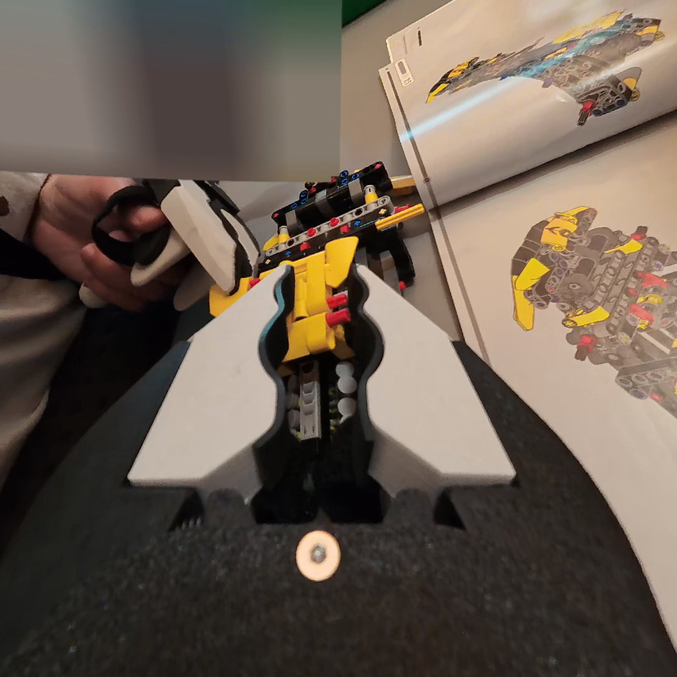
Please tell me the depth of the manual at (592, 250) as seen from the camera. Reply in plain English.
163 mm.
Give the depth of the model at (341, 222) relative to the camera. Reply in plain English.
Looks like 199 mm.
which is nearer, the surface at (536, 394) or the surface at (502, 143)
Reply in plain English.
That would be the surface at (536, 394).
